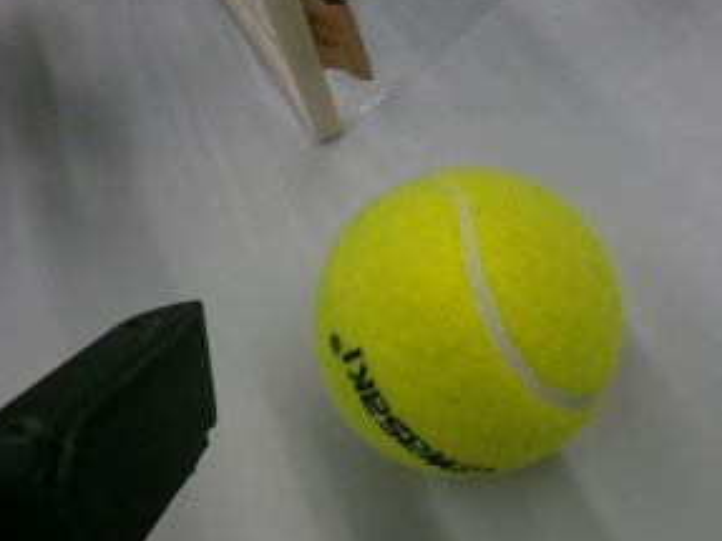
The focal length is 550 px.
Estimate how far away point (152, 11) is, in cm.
24.0
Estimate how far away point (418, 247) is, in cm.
9.7
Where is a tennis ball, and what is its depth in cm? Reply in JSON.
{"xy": [469, 315], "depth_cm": 9.1}
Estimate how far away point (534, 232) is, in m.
0.097
